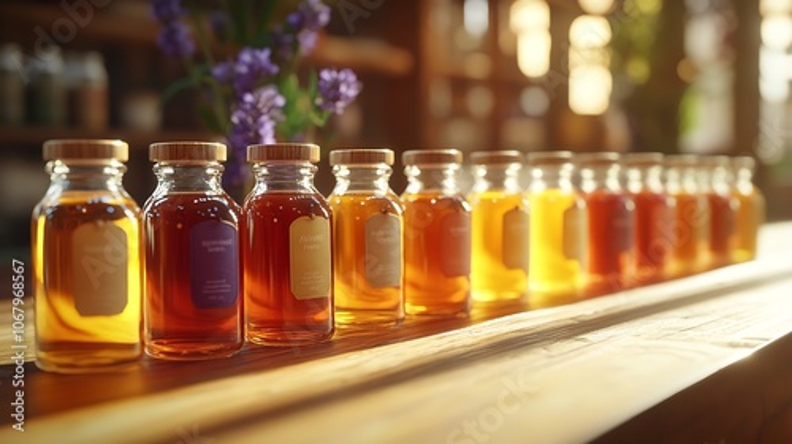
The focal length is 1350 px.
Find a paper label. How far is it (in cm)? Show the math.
Pixel: (99, 268)
Opposite edges: (97, 222), (100, 314)
Apparent span = sqrt((100 - 97)^2 + (314 - 222)^2) = 92 px
Actual span ≈ 4.4 cm
Distance = focal length * actual span / apparent span = 1350 * 4.4 / 92 = 64.6 cm
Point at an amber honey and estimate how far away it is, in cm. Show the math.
Pixel: (86, 262)
Opposite edges: (86, 141), (86, 371)
Apparent span = 371 - 141 = 230 px
Actual span ≈ 11.1 cm
Distance = focal length * actual span / apparent span = 1350 * 11.1 / 230 = 65.2 cm
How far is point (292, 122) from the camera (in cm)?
90.8
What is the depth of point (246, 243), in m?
0.709
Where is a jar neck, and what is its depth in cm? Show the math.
Pixel: (87, 175)
Opposite edges: (48, 172), (122, 176)
Apparent span = sqrt((122 - 48)^2 + (176 - 172)^2) = 74 px
Actual span ≈ 3.6 cm
Distance = focal length * actual span / apparent span = 1350 * 3.6 / 74 = 65.7 cm
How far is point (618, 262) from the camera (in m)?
0.971
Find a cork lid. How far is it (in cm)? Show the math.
Pixel: (86, 149)
Opposite edges: (45, 149), (129, 149)
Apparent span = 129 - 45 = 84 px
Actual span ≈ 4.0 cm
Distance = focal length * actual span / apparent span = 1350 * 4.0 / 84 = 64.3 cm
